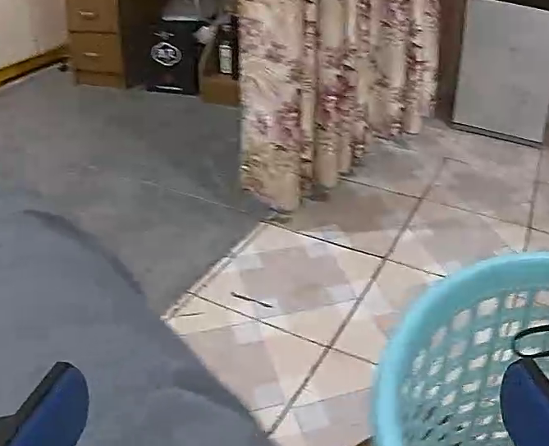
Is it the point at (171, 34) or the point at (262, 75) that's closer to the camera? Answer in a sentence. The point at (262, 75) sits closer.
At what distance from the camera does the point at (201, 59) appear? Tell me briefly. 6.5 ft, roughly.
distance from camera to the point at (318, 80)? Answer in a sentence. It's roughly 3.7 ft from the lens.
Say how far the point at (201, 59) is from the point at (171, 34). Answer in a sentence. I'd say 0.6 ft.
Has the point at (400, 131) got more than 3.9 ft of space between it and the camera? Return a boolean. True
Which sits further from the lens, the point at (98, 216) or the point at (505, 98)? Answer in a sentence. The point at (505, 98) is the farther one.
